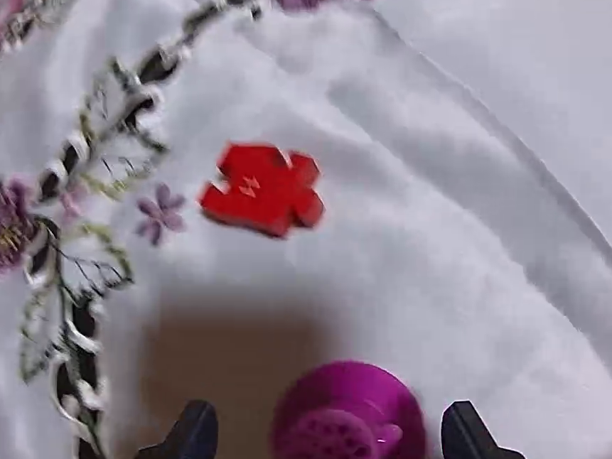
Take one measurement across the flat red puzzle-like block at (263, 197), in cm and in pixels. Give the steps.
Real span ≈ 3.5 cm
Endpoints: (254, 231), (277, 148)
Span in pixels = sqrt((277 - 254)^2 + (231 - 148)^2) = 86 px
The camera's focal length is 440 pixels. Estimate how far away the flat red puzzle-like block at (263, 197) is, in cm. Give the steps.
Depth = focal length * real span / span in pixels = 440 * 3.5 / 86 = 17.9 cm
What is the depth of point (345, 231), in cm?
17.0
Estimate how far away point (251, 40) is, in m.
0.19
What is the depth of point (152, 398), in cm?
17.6
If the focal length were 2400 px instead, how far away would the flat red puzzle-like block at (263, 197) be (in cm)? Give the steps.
Depth = focal length * real span / span in pixels = 2400 * 3.5 / 86 = 97.7 cm
